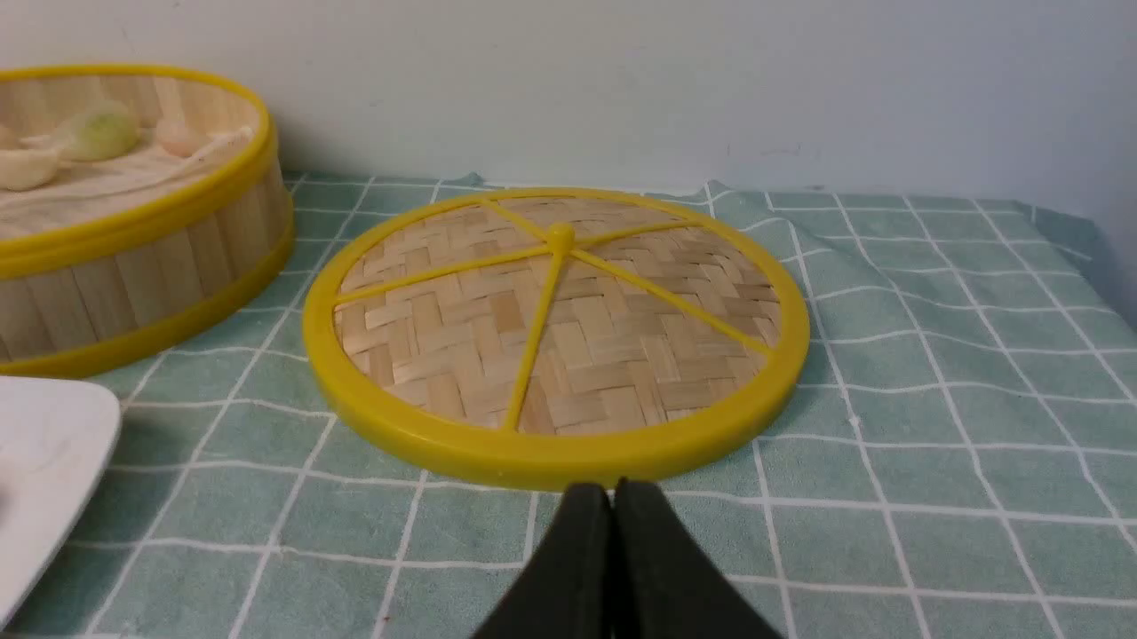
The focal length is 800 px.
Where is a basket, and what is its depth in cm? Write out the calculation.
Location: (558, 329)
Endpoints: (305, 339), (807, 339)
Size in the image = 807 - 305 = 502 px
Actual size ~ 24.1 cm
Depth = focal length * actual size / size in the image = 800 * 24.1 / 502 = 38.4 cm
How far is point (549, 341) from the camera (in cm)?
36.6
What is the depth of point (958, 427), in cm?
35.9
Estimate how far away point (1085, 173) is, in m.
0.545
